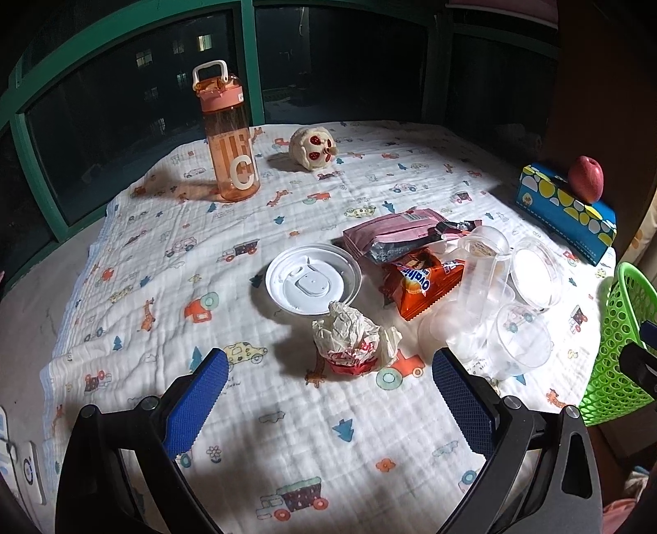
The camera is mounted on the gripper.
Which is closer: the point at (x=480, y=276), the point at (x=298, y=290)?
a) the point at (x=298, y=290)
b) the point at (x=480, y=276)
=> b
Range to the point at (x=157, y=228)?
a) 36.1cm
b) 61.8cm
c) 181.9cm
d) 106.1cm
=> a
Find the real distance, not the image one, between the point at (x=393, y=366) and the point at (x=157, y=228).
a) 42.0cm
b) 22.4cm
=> a
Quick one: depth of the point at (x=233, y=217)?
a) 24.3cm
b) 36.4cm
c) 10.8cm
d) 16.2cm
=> b
